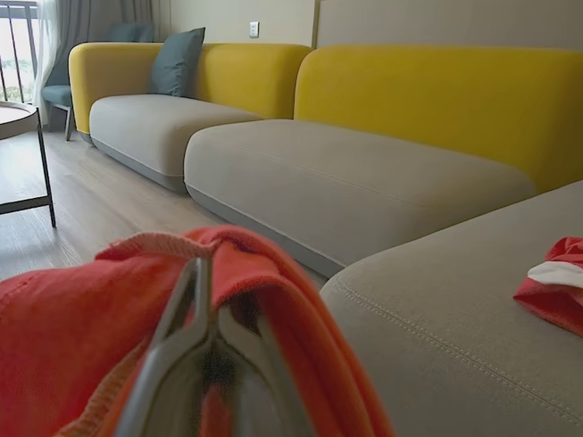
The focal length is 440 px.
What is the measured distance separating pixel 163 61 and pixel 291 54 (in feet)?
3.166

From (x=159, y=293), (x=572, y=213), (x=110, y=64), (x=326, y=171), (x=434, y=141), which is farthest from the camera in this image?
(x=110, y=64)

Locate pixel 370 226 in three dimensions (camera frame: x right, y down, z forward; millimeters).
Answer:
(183, 17, 1090)

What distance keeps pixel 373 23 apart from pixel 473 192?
109.3 centimetres

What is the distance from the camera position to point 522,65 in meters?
1.309

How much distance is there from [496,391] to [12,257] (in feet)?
4.523

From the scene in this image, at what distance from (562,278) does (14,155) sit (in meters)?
2.670

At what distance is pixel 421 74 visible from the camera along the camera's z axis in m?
1.529

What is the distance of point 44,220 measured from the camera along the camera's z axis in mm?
1572

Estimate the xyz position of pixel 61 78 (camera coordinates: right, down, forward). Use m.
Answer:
(-1.710, -1.047, 3.023)

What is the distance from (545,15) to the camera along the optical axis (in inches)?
56.59

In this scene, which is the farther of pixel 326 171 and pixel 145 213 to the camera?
pixel 145 213

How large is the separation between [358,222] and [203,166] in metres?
0.744

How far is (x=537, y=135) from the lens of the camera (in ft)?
4.243

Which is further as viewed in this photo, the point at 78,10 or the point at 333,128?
the point at 78,10

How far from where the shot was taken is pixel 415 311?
602mm

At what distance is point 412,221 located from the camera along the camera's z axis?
101.1 centimetres

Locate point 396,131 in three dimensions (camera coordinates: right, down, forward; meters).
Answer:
(0.368, -0.313, 1.628)

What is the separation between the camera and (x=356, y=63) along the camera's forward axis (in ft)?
5.638

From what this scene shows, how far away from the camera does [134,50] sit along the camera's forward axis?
2.555m

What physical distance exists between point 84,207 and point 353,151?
1.120 metres

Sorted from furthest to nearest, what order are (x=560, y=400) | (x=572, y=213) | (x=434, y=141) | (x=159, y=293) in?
(x=434, y=141) > (x=572, y=213) > (x=560, y=400) > (x=159, y=293)

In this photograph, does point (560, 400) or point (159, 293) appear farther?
point (560, 400)
